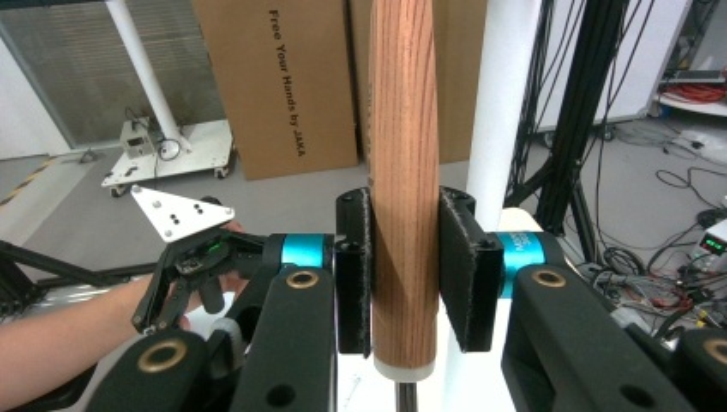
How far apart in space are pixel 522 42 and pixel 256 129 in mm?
1784

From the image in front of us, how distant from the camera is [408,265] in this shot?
9.3 cm

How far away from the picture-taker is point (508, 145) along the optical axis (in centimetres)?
16.0

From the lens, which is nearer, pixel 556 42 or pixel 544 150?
pixel 556 42

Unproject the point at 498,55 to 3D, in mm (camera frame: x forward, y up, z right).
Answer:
(141, 57, 51)

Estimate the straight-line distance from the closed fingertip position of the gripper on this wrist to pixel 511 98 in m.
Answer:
0.08

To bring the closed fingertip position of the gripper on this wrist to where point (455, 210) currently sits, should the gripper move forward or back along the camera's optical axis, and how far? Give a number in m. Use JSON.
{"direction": "back", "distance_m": 0.024}

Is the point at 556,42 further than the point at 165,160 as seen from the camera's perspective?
No

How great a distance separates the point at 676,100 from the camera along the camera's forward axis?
202.0 centimetres

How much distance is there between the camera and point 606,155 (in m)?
1.90

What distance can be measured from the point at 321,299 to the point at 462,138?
1966 mm

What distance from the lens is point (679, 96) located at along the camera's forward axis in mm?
2033

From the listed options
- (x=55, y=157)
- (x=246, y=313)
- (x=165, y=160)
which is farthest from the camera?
(x=55, y=157)

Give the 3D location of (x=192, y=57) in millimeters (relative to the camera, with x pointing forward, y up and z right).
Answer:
(2107, 839, -970)

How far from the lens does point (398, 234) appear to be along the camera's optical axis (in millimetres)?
92

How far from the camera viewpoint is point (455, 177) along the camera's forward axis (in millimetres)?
1875

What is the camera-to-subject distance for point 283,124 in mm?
1806

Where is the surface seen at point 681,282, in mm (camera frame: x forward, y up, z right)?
(1222, -255, 1050)

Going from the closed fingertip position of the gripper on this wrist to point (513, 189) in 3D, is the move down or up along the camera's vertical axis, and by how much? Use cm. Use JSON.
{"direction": "up", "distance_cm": 6.3}

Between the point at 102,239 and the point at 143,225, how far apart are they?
17.9 centimetres

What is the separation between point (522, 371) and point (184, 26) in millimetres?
2405

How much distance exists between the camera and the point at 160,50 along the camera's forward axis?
6.762 ft

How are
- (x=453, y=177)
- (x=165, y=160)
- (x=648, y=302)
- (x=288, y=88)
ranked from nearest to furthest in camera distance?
(x=648, y=302)
(x=288, y=88)
(x=453, y=177)
(x=165, y=160)

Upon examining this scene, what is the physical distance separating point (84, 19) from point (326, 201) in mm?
1671

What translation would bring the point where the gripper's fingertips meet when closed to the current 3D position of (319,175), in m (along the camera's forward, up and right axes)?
(1.830, 0.158, -0.237)

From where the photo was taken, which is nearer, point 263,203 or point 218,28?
point 218,28

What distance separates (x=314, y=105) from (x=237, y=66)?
378 mm
